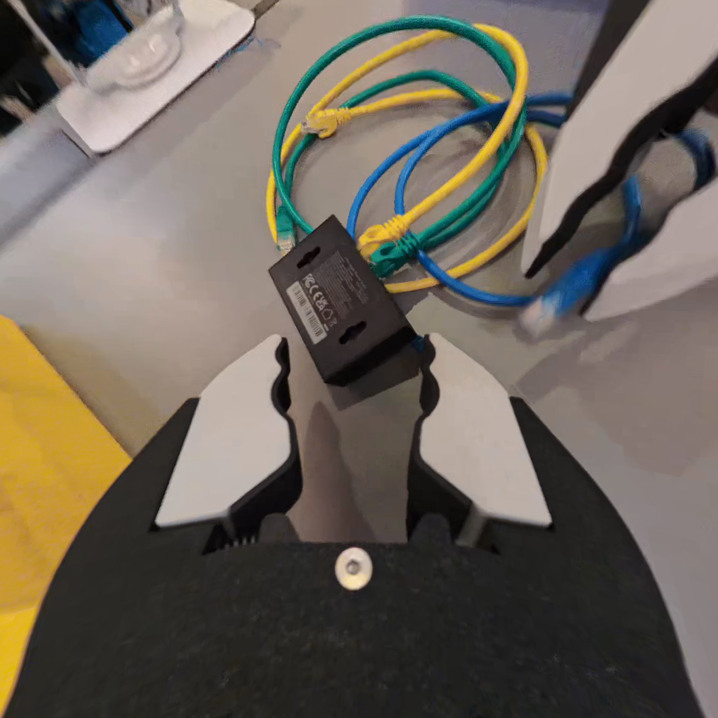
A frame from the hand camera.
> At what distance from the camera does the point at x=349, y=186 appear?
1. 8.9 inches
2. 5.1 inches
1
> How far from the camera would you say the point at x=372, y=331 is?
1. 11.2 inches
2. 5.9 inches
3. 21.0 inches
2
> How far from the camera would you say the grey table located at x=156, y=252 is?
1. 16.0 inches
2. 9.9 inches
2
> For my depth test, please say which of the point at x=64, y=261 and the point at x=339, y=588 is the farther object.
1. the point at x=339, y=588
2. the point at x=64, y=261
2
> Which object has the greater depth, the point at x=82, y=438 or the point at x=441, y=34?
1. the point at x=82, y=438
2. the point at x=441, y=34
2
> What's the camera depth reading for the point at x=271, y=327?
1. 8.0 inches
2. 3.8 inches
1
